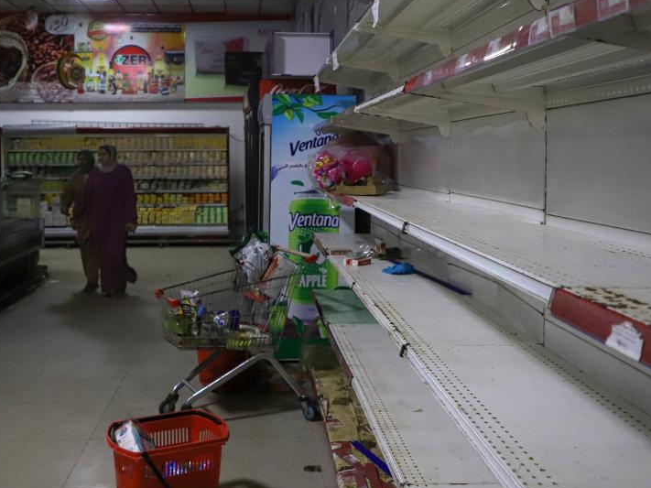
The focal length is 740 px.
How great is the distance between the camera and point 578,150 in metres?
2.11

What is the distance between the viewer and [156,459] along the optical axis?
292 centimetres

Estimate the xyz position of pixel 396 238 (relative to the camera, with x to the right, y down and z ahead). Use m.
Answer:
(0.45, -0.03, 4.73)

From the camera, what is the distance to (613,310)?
1027 mm

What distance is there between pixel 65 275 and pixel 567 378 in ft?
27.8

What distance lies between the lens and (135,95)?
13.0 metres

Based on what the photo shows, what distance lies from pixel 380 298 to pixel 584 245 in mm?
1170

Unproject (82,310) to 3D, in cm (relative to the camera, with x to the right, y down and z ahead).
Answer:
(-237, 66, 730)

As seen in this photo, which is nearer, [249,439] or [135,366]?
[249,439]

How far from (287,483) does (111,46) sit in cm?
1118

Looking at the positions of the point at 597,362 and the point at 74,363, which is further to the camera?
the point at 74,363

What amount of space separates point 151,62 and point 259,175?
286 inches

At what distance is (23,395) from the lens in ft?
15.6

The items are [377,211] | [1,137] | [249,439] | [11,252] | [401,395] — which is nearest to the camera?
[401,395]

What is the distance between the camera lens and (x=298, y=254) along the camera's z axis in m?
4.75

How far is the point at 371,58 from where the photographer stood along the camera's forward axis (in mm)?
4168

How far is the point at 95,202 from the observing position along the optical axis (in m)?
7.97

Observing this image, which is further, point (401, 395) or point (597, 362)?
point (401, 395)

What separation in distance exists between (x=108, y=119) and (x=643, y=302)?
12880mm

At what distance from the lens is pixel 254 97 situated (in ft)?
23.6

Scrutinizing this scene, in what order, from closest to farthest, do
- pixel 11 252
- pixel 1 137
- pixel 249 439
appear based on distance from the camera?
pixel 249 439, pixel 11 252, pixel 1 137

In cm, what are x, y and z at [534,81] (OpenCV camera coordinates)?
(62, -48, 217)

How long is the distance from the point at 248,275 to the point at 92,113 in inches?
373
